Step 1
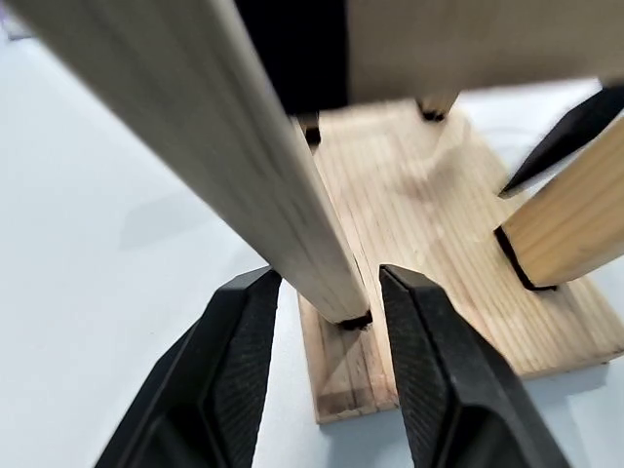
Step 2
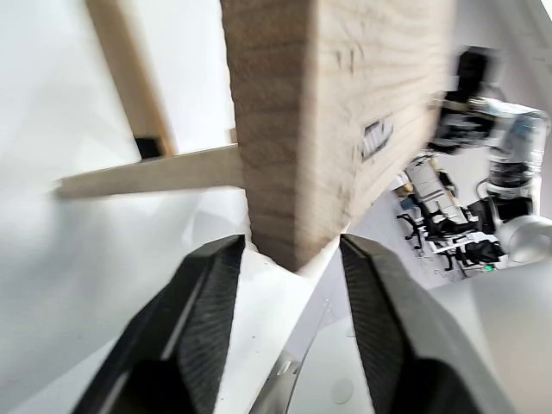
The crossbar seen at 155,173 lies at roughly 12.2 centimeters from the camera.
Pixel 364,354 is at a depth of 7.4 centimeters.
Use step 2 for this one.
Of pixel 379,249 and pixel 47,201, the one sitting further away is pixel 47,201.
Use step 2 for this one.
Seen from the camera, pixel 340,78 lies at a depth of 7.5 centimeters.
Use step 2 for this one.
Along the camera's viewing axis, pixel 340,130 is 8.3 centimeters out.
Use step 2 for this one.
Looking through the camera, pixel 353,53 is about 7.7 centimeters away.
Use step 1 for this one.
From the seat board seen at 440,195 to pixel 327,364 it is 13.0 centimeters.
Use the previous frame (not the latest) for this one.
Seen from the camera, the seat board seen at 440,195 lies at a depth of 19.4 centimeters.
